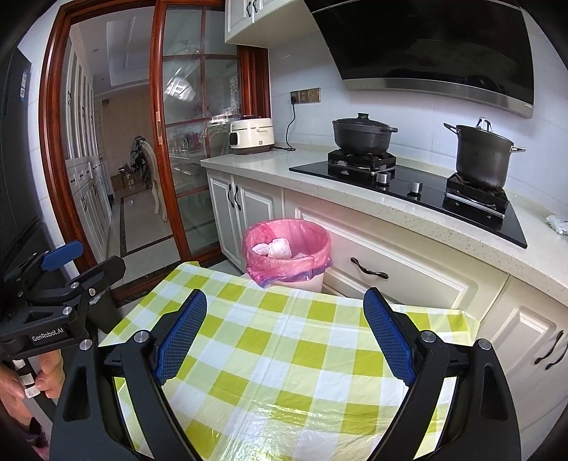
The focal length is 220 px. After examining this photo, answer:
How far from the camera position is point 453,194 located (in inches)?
19.28

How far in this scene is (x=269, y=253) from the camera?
67.1 centimetres

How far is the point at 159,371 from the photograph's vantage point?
62 millimetres

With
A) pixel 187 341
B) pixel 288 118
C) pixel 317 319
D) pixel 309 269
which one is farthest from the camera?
pixel 288 118

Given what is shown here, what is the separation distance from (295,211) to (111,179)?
16.833 ft

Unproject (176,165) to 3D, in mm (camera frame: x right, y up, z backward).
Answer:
(-741, 475, -1311)

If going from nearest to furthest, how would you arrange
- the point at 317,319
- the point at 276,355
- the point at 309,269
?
1. the point at 276,355
2. the point at 317,319
3. the point at 309,269

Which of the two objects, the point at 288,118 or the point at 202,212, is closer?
the point at 288,118

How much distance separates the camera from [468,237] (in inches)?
12.73

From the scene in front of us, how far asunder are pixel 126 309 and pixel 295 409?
4.911 ft

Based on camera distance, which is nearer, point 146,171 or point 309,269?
point 309,269

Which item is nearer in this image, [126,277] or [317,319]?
[317,319]

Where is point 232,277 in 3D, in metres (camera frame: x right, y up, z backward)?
(-0.143, -0.116, -0.575)

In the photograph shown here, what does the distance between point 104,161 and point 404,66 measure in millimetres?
5325

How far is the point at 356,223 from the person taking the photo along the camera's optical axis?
1.891ft

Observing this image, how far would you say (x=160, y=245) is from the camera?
193.4 cm

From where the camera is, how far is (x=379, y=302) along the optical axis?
102 millimetres

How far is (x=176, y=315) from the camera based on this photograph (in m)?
0.090

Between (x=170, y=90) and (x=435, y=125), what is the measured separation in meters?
1.534

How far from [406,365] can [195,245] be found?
173.1 cm

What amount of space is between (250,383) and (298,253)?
0.490 metres

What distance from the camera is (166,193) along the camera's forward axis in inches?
50.67

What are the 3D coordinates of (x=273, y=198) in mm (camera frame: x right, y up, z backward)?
(-45, 140, -838)
